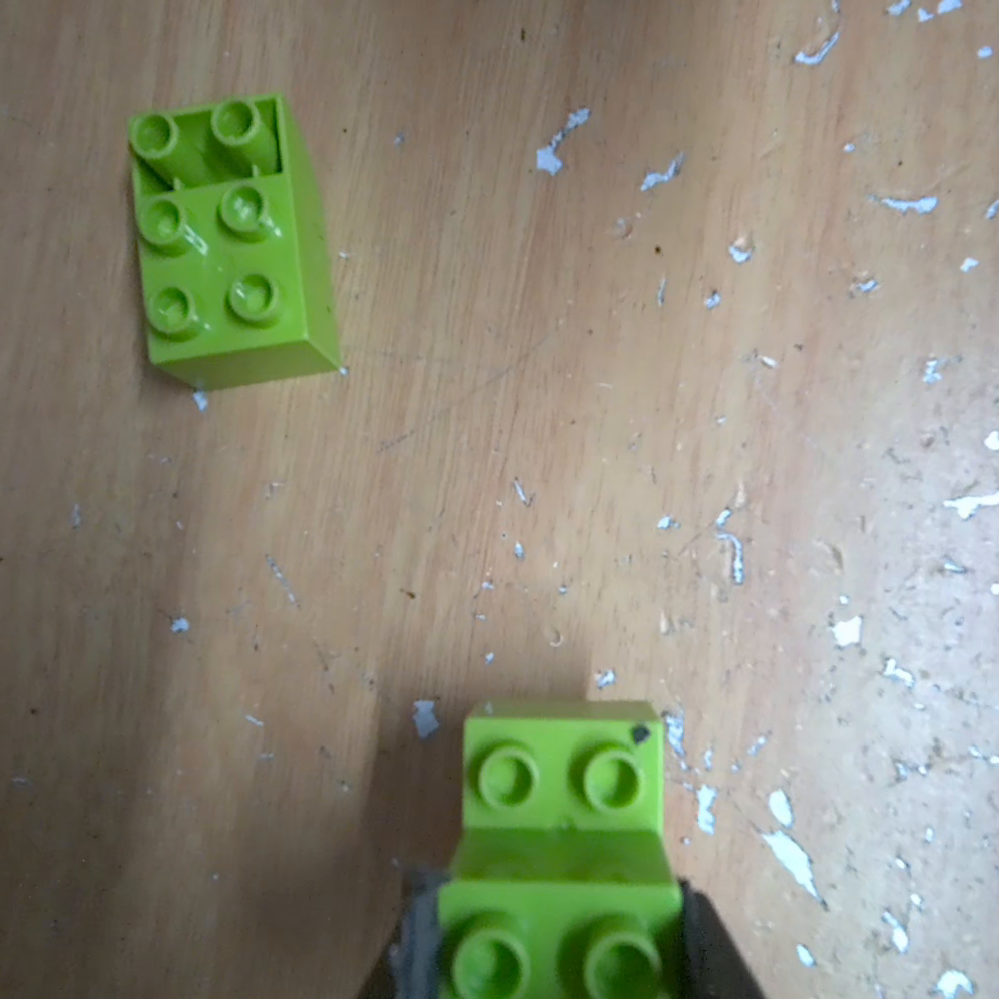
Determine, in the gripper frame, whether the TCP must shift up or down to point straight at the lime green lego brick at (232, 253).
Go up.
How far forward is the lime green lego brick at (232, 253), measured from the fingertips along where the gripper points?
7.4 cm.
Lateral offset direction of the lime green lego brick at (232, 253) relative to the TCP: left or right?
Left, that's it.
